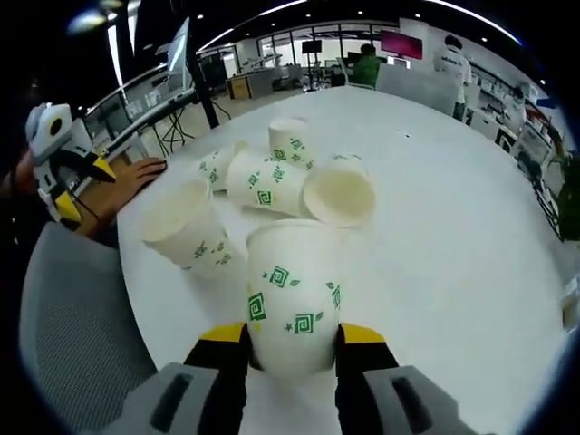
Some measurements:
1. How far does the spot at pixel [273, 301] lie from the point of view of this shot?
~89 mm
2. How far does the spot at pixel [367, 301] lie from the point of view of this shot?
~155 mm
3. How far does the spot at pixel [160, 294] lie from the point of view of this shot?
~179 mm
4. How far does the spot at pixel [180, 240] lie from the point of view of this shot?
~122 mm
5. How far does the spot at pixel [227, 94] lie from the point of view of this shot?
~4106 mm
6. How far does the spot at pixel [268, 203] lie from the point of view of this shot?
~202 mm
